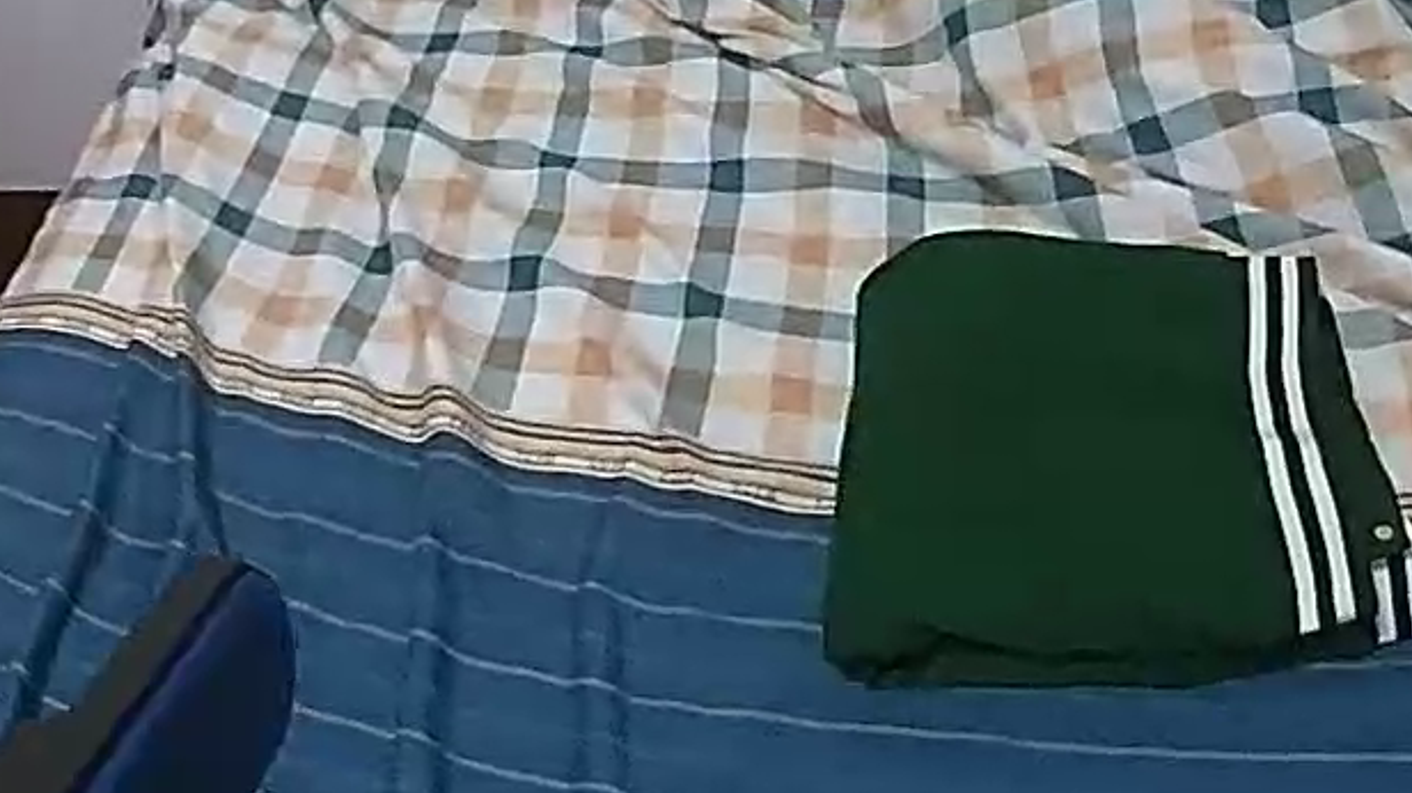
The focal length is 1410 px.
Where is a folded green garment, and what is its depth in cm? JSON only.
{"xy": [1101, 489], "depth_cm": 77.3}
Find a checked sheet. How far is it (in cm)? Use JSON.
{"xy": [620, 179], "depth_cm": 103.7}
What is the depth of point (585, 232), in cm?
99.9
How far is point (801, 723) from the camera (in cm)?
70.8
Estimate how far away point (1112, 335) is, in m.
0.849
